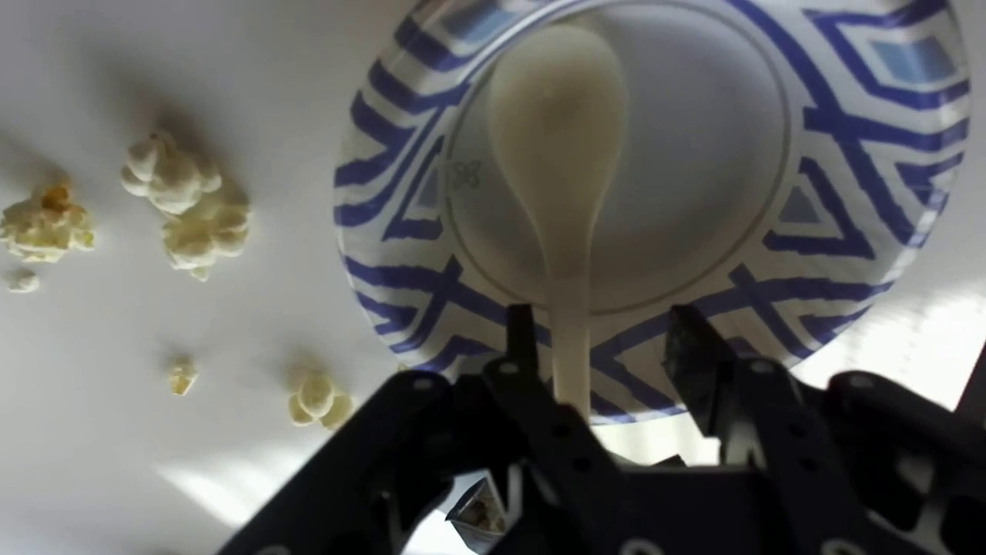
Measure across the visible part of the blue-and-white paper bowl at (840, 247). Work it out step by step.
Real size ≈ 14.5 cm
Opposite edges: (333, 212), (941, 212)
Size in pixels = 941 - 333 = 608 px
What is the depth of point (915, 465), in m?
0.10
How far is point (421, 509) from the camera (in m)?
0.12
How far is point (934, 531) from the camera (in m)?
0.10
